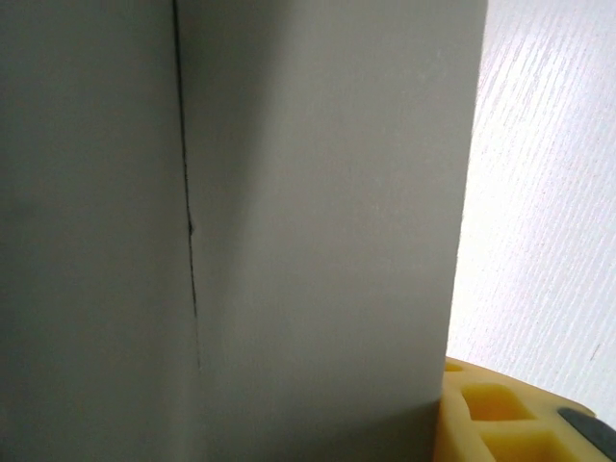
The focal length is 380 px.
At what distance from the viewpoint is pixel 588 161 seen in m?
0.156

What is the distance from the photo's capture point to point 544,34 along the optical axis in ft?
0.470

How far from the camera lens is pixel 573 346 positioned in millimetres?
177

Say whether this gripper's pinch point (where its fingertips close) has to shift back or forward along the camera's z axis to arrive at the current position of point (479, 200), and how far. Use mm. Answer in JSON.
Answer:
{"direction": "forward", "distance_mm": 65}

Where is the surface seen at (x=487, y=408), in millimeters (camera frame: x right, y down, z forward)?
(34, 33, 69)

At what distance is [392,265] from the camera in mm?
57

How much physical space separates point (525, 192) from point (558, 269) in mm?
40

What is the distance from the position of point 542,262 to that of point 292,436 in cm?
15.2

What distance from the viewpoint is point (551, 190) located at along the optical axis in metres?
0.159

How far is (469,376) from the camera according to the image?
0.074m

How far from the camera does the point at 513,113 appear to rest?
0.150 metres

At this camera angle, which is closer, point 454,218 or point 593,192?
point 454,218

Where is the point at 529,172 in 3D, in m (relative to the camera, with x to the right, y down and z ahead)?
(0.094, -0.024, 0.156)

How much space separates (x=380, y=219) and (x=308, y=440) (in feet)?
0.124

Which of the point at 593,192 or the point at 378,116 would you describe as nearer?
the point at 378,116

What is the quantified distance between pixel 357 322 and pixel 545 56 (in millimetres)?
147

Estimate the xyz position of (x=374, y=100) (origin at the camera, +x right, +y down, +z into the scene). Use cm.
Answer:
(0.9, -1.7, 5.0)

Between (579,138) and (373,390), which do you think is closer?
(373,390)

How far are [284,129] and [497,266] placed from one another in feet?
0.488

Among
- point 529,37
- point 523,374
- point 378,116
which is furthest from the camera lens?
point 523,374

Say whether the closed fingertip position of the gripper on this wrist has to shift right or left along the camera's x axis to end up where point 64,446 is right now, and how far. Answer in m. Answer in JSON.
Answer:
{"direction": "left", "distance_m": 0.036}

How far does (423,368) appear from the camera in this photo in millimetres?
61

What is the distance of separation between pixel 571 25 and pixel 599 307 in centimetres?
12.3

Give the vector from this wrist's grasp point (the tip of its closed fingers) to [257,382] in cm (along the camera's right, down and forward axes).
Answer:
(-0.9, -1.1, -3.6)

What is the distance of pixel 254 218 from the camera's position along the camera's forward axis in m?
0.051

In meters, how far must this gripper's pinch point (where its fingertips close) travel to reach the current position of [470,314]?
0.107

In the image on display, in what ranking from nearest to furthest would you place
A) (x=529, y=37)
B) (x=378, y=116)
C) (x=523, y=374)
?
(x=378, y=116)
(x=529, y=37)
(x=523, y=374)
